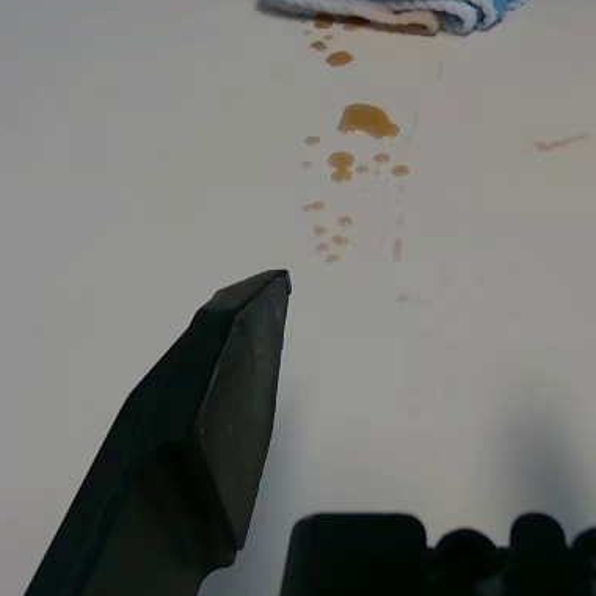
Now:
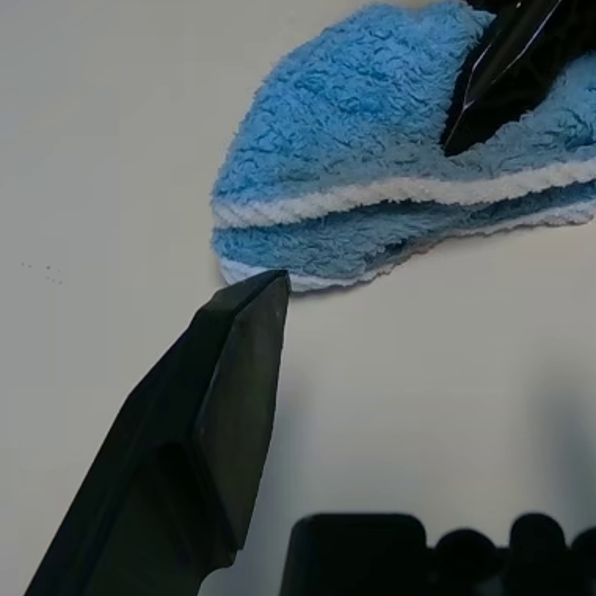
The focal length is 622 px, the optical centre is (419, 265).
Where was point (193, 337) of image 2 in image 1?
on the gripper
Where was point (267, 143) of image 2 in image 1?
moved
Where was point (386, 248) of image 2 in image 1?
moved
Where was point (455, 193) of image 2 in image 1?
moved
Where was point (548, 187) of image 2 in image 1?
moved
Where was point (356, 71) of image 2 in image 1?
moved
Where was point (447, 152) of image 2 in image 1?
moved
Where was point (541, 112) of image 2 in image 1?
moved
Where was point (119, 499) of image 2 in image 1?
on the gripper
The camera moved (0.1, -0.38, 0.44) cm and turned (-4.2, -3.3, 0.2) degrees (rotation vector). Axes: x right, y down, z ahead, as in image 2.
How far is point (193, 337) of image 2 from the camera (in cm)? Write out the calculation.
Same point in image 1: it moves with the camera, so can't triangulate
Estimated depth ≈ 9.2 cm
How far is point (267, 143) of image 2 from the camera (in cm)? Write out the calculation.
Same point in image 1: it moved, so can't triangulate
Estimated depth ≈ 20.6 cm
